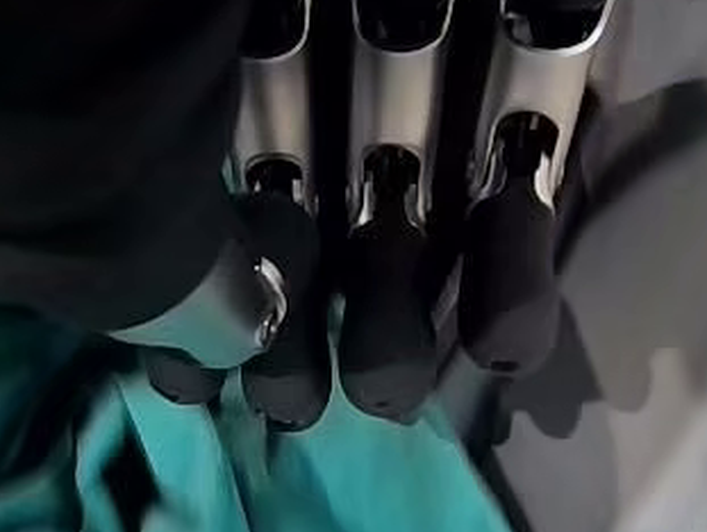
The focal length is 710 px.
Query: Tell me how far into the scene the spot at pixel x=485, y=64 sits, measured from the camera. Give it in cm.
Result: 9.8
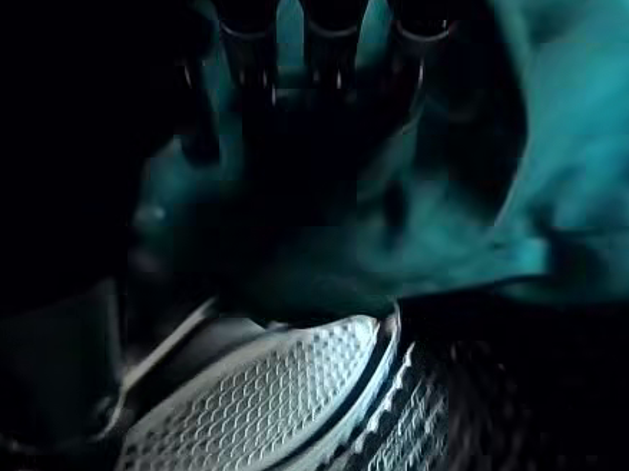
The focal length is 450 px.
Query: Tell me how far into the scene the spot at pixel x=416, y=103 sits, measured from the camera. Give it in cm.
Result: 12.9
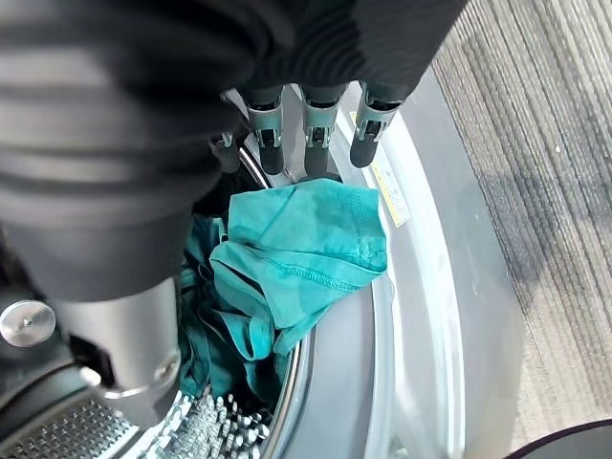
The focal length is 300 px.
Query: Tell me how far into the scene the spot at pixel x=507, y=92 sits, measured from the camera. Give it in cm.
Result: 36.6
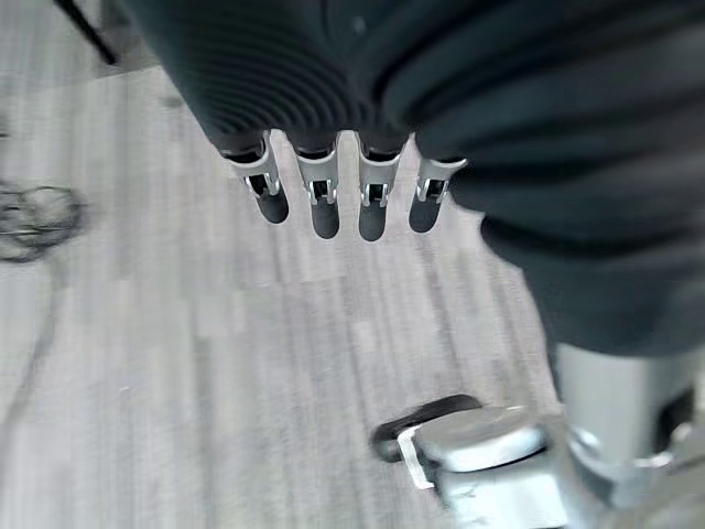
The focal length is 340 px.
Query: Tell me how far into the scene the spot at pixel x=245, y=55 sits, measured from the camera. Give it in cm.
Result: 6.2
